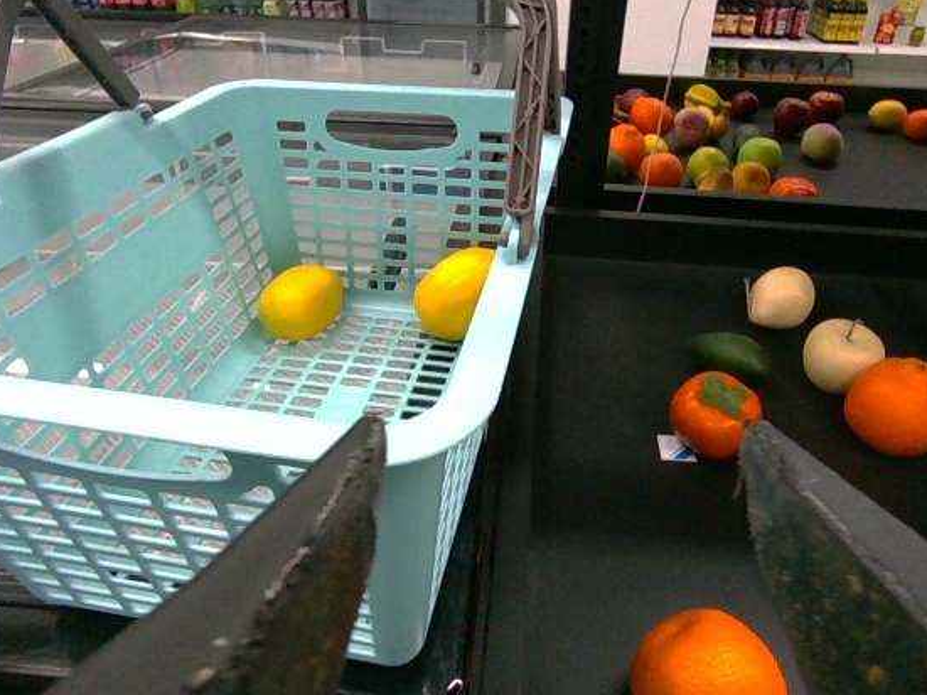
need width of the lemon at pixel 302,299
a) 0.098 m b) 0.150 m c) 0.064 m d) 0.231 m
c
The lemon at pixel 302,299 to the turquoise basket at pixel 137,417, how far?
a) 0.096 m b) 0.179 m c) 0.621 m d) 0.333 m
d
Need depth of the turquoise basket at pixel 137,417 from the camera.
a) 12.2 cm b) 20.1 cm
b
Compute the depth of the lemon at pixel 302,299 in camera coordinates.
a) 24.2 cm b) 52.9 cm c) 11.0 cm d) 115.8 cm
b
